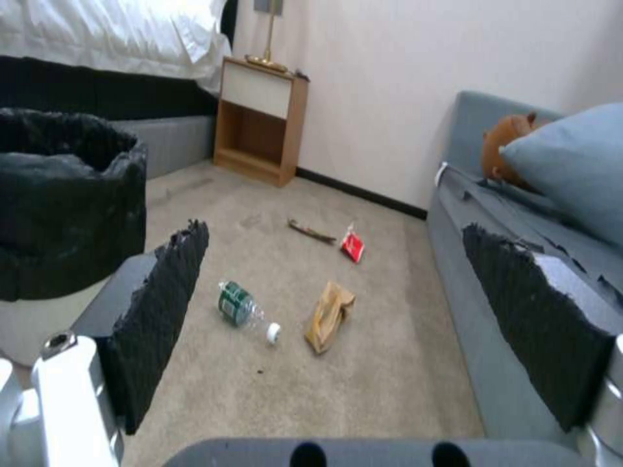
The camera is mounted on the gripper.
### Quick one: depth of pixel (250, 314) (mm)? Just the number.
760

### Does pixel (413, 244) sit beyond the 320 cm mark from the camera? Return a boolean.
False

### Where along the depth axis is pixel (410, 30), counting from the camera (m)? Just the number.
1.718

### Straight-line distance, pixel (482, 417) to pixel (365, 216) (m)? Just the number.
1.068

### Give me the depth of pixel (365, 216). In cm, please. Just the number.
166.8

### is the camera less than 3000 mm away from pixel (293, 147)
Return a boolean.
True

